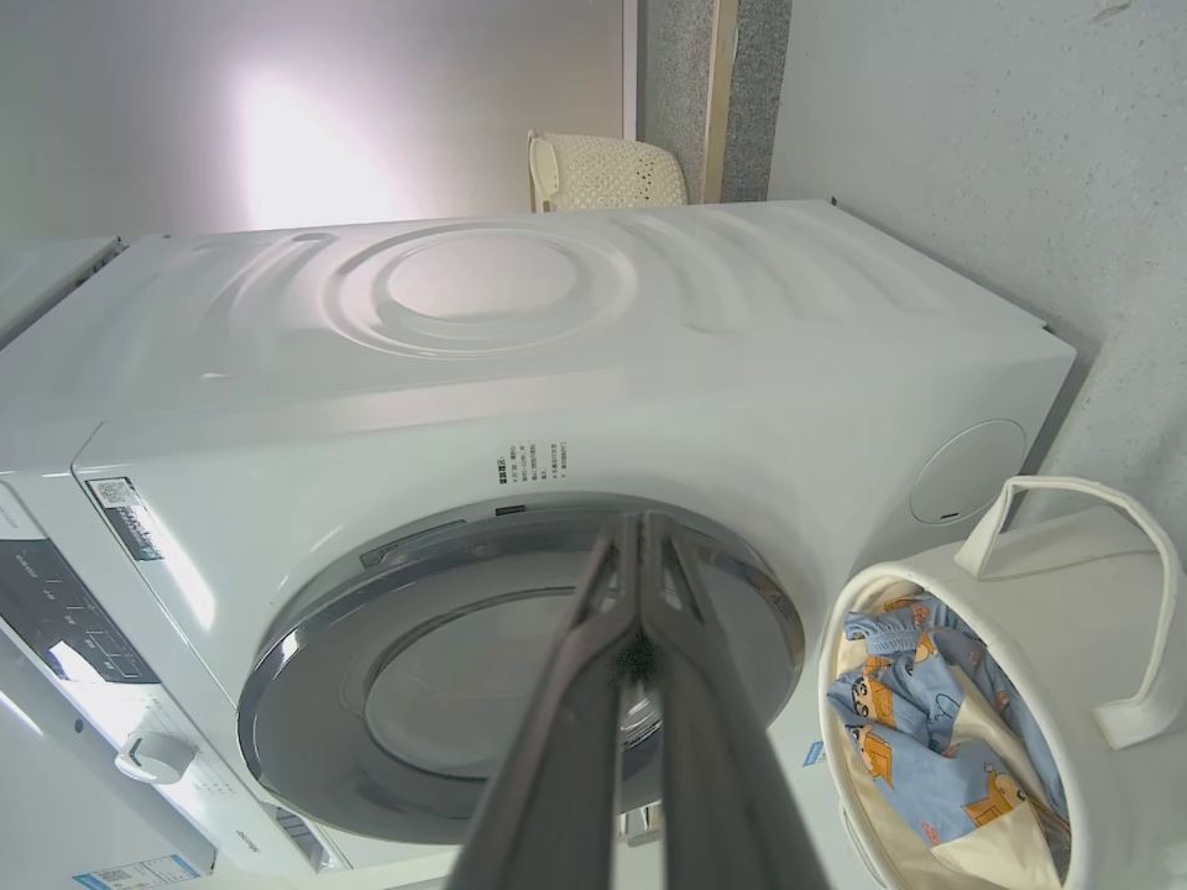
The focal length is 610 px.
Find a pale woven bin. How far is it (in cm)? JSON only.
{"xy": [592, 171], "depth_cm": 96.5}
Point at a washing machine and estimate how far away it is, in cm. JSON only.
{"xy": [263, 490], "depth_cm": 37.6}
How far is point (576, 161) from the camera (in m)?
0.955
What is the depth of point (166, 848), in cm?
58.2
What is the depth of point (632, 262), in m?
0.586
